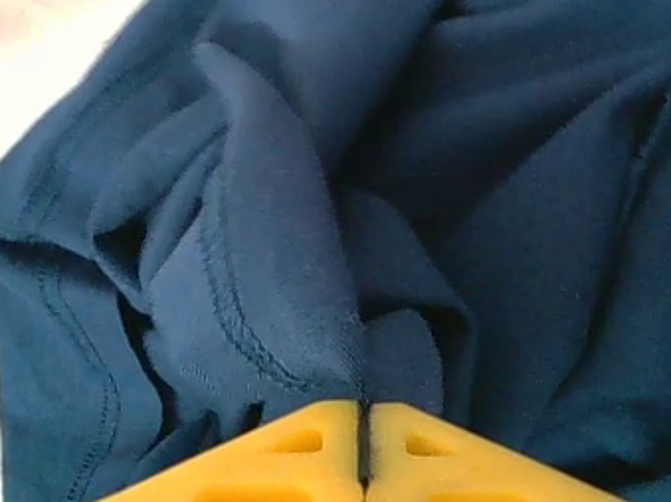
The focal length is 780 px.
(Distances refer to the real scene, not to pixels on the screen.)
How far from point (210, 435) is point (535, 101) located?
128 mm

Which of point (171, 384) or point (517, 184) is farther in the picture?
point (171, 384)

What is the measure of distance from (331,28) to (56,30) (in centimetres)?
20.0

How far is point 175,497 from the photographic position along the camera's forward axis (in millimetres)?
71

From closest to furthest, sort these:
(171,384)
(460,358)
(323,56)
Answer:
(460,358) → (323,56) → (171,384)

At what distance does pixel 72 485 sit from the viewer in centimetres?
25.7

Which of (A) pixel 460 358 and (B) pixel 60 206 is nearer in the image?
(A) pixel 460 358

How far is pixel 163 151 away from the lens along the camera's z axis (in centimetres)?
23.3

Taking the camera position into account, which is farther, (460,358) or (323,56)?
(323,56)

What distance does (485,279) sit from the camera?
0.179 m

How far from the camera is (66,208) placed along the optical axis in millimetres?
253

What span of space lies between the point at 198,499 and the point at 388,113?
15.4cm

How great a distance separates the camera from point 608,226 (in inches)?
6.52

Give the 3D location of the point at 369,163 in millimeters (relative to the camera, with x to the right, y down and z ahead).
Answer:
(9, -24, 209)

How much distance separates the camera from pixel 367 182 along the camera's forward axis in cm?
20.7

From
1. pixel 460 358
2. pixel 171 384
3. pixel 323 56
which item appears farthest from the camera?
pixel 171 384

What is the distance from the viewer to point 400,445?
0.081 m

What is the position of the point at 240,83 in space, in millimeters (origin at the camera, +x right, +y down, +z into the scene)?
(-25, -44, 202)

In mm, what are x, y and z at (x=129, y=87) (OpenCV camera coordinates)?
(-66, -53, 248)

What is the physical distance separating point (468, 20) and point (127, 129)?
11.4 cm

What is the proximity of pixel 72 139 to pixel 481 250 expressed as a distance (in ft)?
0.470

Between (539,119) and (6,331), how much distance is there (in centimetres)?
19.2

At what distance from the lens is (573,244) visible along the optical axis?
16.8 centimetres
